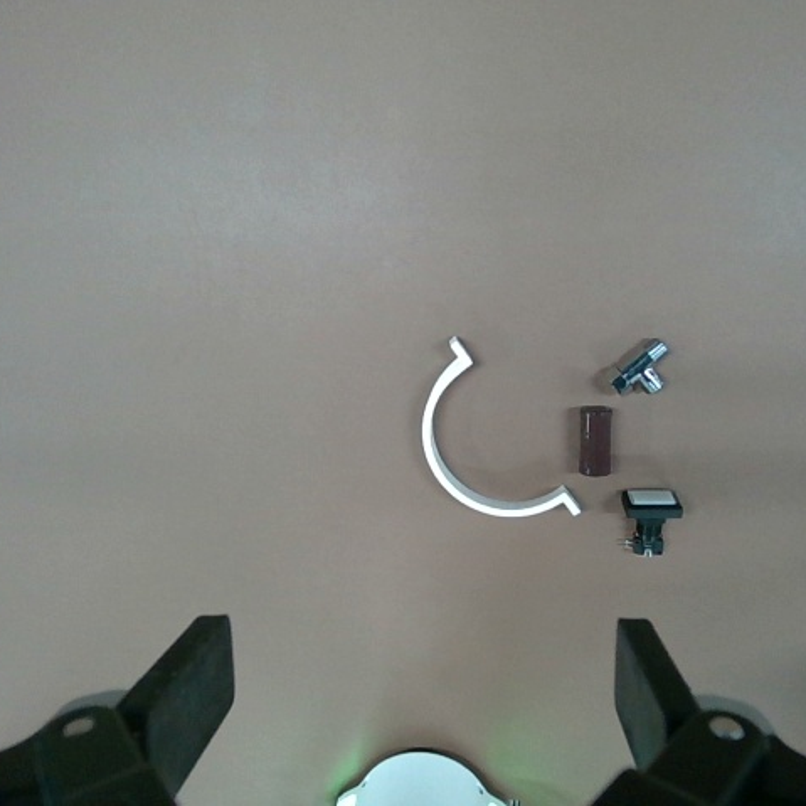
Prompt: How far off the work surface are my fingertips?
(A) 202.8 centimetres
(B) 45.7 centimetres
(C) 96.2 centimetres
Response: B

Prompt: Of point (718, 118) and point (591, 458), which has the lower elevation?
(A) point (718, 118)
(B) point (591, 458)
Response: A

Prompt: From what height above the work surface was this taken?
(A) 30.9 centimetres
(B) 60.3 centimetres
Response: B

